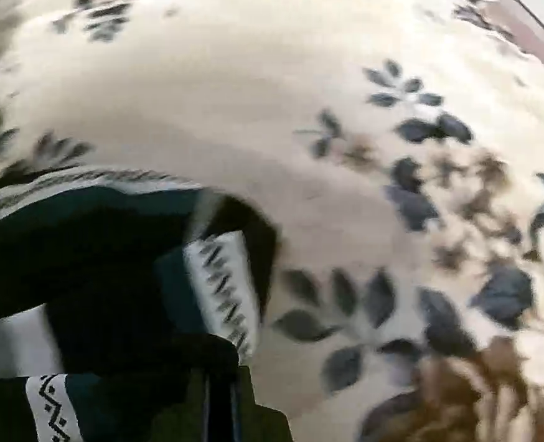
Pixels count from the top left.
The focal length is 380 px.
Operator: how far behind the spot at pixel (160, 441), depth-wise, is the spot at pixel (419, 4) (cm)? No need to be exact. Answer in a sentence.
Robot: The difference in camera distance, the spot at pixel (419, 4) minus the spot at pixel (160, 441), is 23 cm.
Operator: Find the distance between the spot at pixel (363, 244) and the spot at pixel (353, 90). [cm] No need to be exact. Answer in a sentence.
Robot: The spot at pixel (363, 244) and the spot at pixel (353, 90) are 11 cm apart.
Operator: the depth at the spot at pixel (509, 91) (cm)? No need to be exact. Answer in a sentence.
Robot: Seen from the camera, the spot at pixel (509, 91) lies at a depth of 27 cm.
